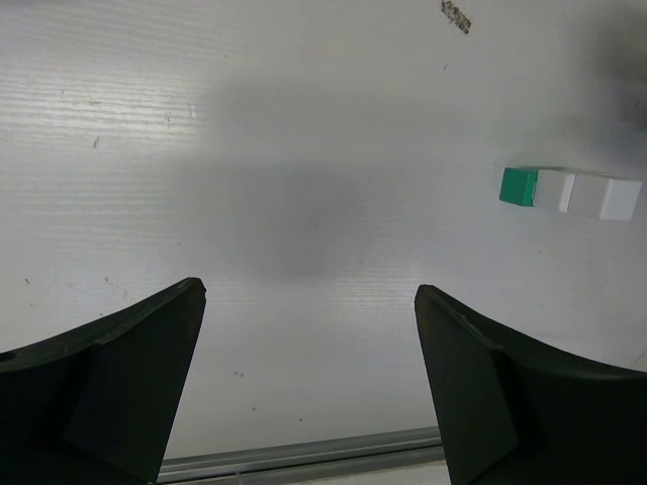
### how far ahead along the gripper direction is the green cube at (520,181)
Use meters. Leave out the unit.
0.174

### I need the approach-axis distance from the fingertips to the white cube at (598,196). Use meters. Leave out the unit.
0.126

### Is the green cube at (520,181) on the gripper's right or left side?
right

